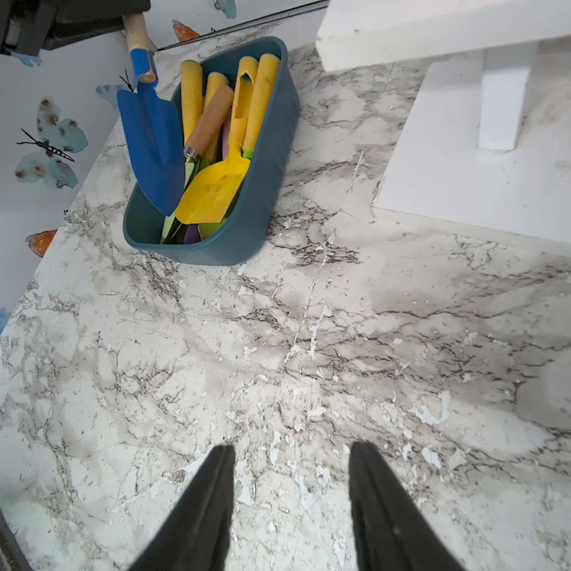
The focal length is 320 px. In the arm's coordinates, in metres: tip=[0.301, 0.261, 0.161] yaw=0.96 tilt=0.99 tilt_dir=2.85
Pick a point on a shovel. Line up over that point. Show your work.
Shovel: at (149, 115)
Where the gripper would land: (382, 458)
Error right in the image ~ -0.129 m
Error up in the image ~ 0.231 m
Image right, in the arm's axes = (cos(yaw), sin(yaw)) = (cos(0.96), sin(0.96)) = (0.574, 0.819)
Image up, in the arm's axes = (-sin(yaw), cos(yaw)) = (-0.819, 0.574)
Move = error right * image right + error up * image up = -0.129 * (0.574, 0.819) + 0.231 * (-0.819, 0.574) = (-0.263, 0.027) m
Goal = tip + move = (0.301, 0.261) + (-0.263, 0.027) = (0.038, 0.288) m
Length of the move = sqrt((-0.263)**2 + 0.027**2) = 0.264 m
Lined up before moving (within 0.02 m)? 0.264 >= 0.02, so no
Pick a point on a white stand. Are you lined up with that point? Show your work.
White stand: at (507, 60)
Where the gripper would land: (382, 458)
Error right in the image ~ 0.113 m
Error up in the image ~ 0.195 m
Image right, in the arm's axes = (cos(yaw), sin(yaw)) = (cos(0.96), sin(0.96)) = (0.574, 0.819)
Image up, in the arm's axes = (-sin(yaw), cos(yaw)) = (-0.819, 0.574)
Move = error right * image right + error up * image up = 0.113 * (0.574, 0.819) + 0.195 * (-0.819, 0.574) = (-0.095, 0.204) m
Goal = tip + move = (0.301, 0.261) + (-0.095, 0.204) = (0.206, 0.465) m
Length of the move = sqrt((-0.095)**2 + 0.204**2) = 0.225 m
Lined up (within 0.02 m)? 0.225 >= 0.02, so no
